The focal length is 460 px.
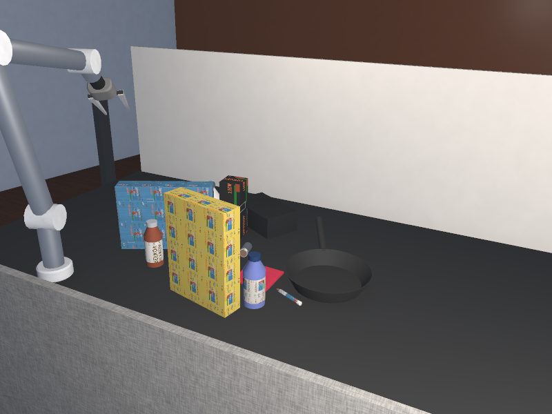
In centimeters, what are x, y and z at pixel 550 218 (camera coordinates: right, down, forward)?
(87.5, 3.6, 147.7)

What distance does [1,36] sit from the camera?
943 millimetres

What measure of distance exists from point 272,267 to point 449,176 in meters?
0.695

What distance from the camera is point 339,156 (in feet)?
5.615

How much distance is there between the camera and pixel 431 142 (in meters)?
1.554

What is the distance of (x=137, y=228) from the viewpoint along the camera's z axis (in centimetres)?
140.2

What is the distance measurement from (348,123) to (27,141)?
3.366 ft

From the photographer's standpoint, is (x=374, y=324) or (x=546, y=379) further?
(x=374, y=324)

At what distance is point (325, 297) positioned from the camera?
1.168 metres

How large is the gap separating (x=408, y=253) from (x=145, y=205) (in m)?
0.821

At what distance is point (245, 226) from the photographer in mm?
1540

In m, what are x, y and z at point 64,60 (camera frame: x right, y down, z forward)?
(-0.546, -0.378, 1.195)

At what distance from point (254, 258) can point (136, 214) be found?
1.516 feet

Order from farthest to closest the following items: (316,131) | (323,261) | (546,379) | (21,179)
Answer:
(316,131) > (323,261) > (21,179) > (546,379)

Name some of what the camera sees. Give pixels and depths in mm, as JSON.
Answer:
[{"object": "box", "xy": [203, 249], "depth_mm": 1091}, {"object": "bottle", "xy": [254, 282], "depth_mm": 1128}]

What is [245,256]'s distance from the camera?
1.400 m

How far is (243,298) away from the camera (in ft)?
3.814

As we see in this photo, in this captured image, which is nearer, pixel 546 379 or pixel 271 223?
pixel 546 379
